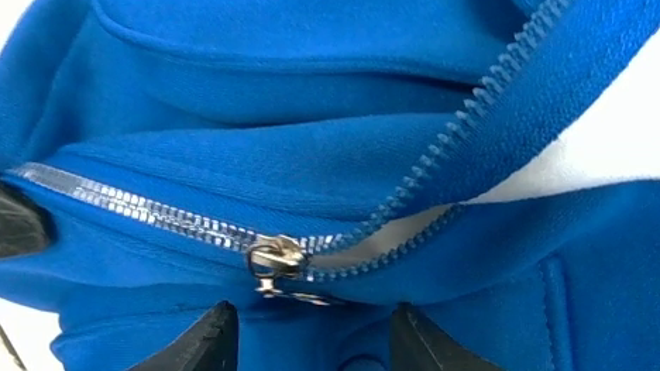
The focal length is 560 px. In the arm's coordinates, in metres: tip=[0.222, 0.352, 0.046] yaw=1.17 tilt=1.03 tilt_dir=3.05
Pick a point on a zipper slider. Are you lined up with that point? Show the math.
Zipper slider: at (278, 258)
Going straight down, the gripper lands at: (342, 315)
Offset right in the picture ≈ -0.004 m
Offset up in the picture ≈ 0.016 m
Picture right, in the arm's axes = (cos(yaw), sin(yaw)) = (cos(1.17), sin(1.17)) = (0.390, 0.921)
Picture up, in the arm's axes = (-sin(yaw), cos(yaw)) = (-0.921, 0.390)
Move = offset right * picture right + offset up * picture up = -0.004 * (0.390, 0.921) + 0.016 * (-0.921, 0.390) = (-0.016, 0.003) m
Goal = tip + move = (0.222, 0.352) + (-0.016, 0.003) = (0.206, 0.355) m
Distance to move = sqrt((-0.016)^2 + 0.003^2) = 0.016 m
Lined up (within 0.02 m)? 0.016 < 0.02, so yes
